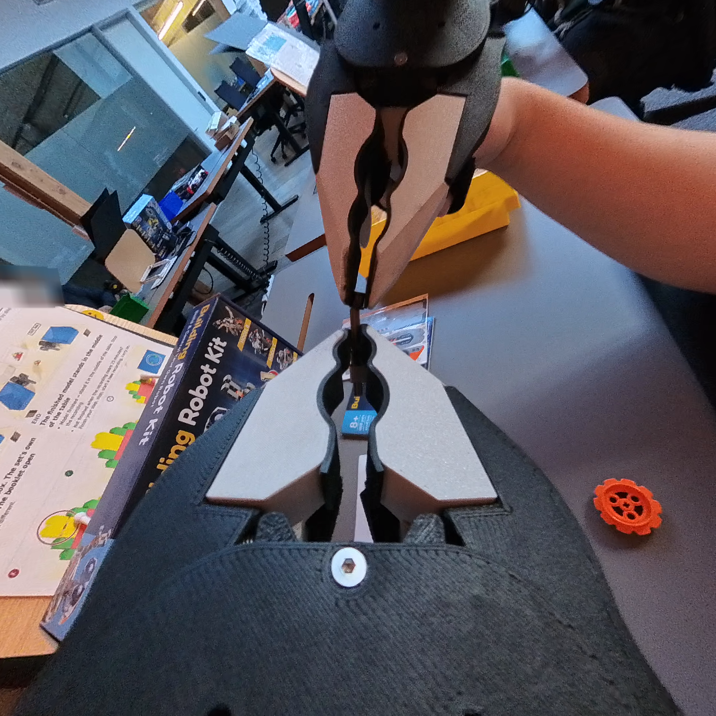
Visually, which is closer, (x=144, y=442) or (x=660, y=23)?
(x=144, y=442)

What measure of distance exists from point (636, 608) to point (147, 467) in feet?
1.305

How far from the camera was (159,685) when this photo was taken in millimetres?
39

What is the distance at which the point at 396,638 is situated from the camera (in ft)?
0.140

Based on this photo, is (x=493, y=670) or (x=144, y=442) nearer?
(x=493, y=670)

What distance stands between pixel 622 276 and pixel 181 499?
1.445 feet

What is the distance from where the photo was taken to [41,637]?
0.873ft

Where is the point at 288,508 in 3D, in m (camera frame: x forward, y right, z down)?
(0.067, -0.015, 0.034)

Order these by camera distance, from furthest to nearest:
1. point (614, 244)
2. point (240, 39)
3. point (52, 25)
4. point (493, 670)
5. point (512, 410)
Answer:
point (52, 25) → point (240, 39) → point (512, 410) → point (614, 244) → point (493, 670)

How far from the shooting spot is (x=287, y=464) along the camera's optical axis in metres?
0.072

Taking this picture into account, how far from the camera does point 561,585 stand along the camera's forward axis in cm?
5.1

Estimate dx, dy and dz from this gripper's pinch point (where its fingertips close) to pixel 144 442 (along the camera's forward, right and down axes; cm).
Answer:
(12.8, -19.9, 9.4)

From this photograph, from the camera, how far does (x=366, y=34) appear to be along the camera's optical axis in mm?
143

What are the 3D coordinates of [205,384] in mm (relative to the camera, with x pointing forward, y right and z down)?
(323, -164, 29)

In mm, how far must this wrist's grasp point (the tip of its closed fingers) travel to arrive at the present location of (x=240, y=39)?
1364

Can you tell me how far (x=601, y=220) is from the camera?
0.224 metres

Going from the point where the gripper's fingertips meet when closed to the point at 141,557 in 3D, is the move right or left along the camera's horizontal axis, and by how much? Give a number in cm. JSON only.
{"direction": "left", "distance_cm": 3.9}

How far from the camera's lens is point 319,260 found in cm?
74.6

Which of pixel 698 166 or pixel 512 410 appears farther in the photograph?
pixel 512 410

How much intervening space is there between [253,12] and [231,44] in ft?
15.469

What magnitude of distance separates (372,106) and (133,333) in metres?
0.412

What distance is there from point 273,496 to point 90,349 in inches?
17.24

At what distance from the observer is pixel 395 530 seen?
0.332m

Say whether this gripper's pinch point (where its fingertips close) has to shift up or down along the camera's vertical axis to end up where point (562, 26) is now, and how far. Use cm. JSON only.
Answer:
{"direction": "up", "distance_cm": 83.1}

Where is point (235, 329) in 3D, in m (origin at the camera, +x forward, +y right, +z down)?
(0.370, -0.151, -0.035)

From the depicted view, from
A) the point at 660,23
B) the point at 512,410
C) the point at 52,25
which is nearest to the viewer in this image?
the point at 512,410

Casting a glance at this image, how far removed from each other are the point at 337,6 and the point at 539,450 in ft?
13.322
